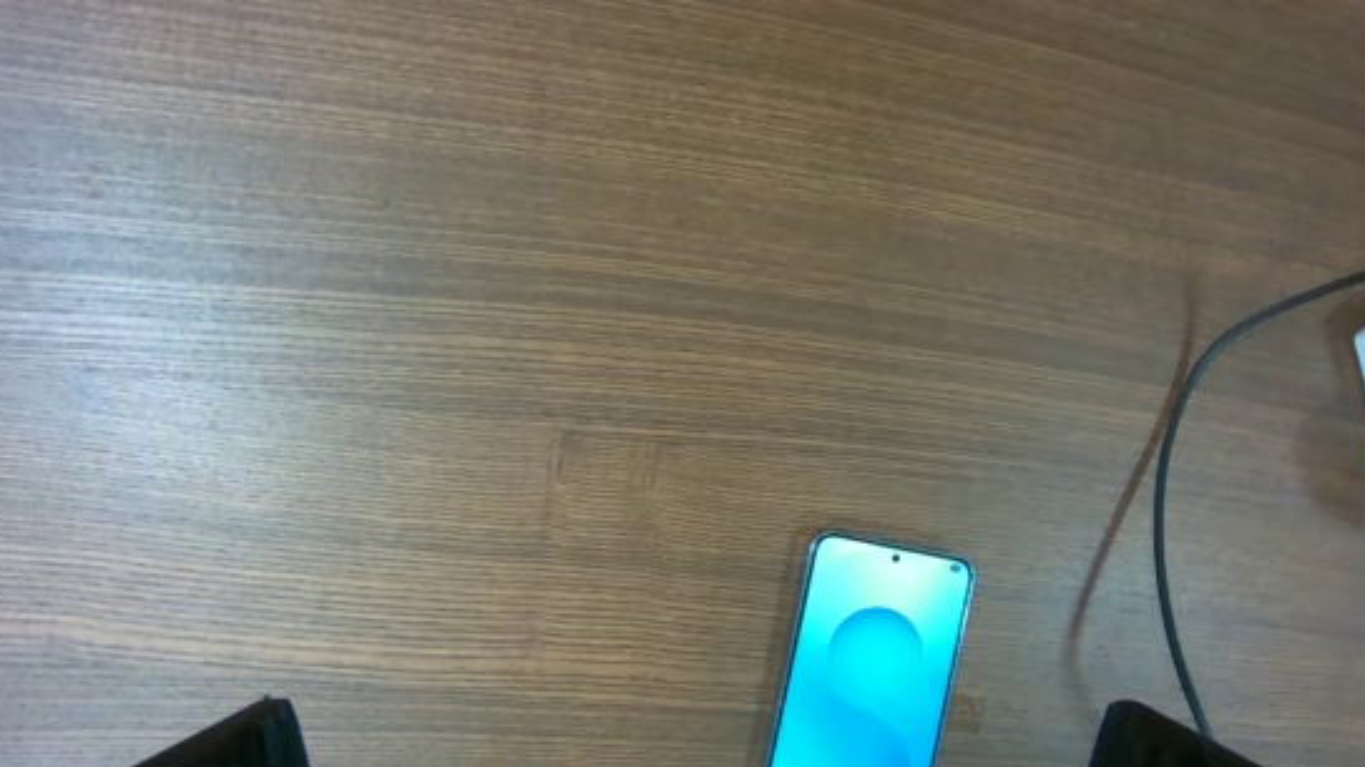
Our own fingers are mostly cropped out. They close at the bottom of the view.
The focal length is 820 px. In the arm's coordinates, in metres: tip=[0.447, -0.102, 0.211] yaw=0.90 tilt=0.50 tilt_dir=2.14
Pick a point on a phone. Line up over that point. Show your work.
Phone: pixel (888, 594)
Spot straight below the gripper: (602, 547)
Gap right in the picture ≈ 0.114 m
Gap up in the picture ≈ -0.020 m
Picture right, in the arm's axes = (cos(yaw), sin(yaw)) = (cos(0.90), sin(0.90)) = (0.622, 0.783)
Picture up, in the arm's axes = (-sin(yaw), cos(yaw)) = (-0.783, 0.622)
Move = gap right × picture right + gap up × picture up = 0.114 × (0.622, 0.783) + (-0.020) × (-0.783, 0.622) = (0.087, 0.077) m
Goal = tip + move = (0.447, -0.102) + (0.087, 0.077) = (0.534, -0.025) m
Length of the move = √(0.087² + 0.077²) = 0.116 m
Already lined up (within 0.02 m)? 0.116 ≥ 0.02, so no
